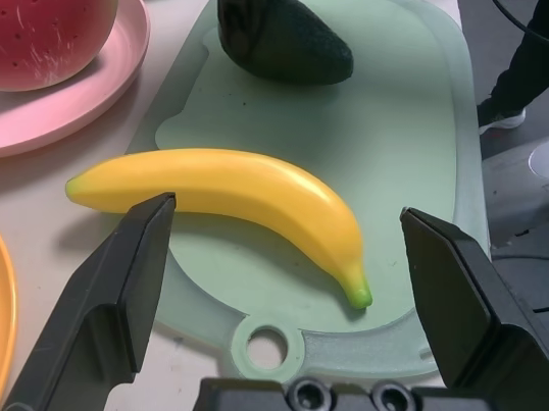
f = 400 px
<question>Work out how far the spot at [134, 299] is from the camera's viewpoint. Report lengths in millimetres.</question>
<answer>85 millimeters</answer>
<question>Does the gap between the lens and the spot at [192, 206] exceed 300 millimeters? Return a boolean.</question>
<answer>False</answer>
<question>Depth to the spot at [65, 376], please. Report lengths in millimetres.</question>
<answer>66 millimeters</answer>
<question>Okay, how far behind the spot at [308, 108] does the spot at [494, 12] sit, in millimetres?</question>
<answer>1617 millimeters</answer>
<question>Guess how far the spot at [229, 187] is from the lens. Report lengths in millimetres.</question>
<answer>199 millimeters</answer>
